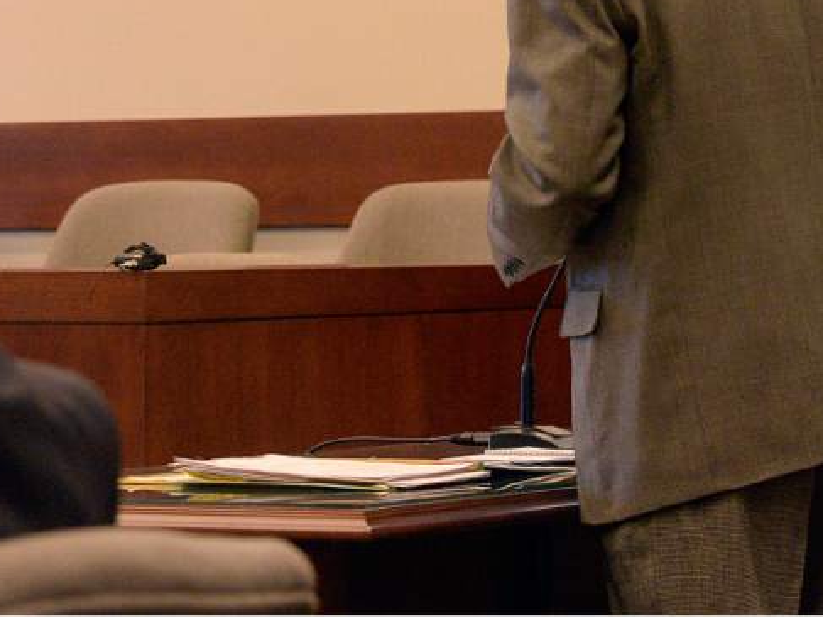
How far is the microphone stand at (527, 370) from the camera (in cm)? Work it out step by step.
Endpoints: (562, 267), (500, 448)
True size ≈ 22.6 cm
Size in the image = sqrt((562 - 500)^2 + (448 - 267)^2) = 191 px
Focal length ≈ 4200 px
Depth = focal length * true size / size in the image = 4200 * 22.6 / 191 = 497.0 cm
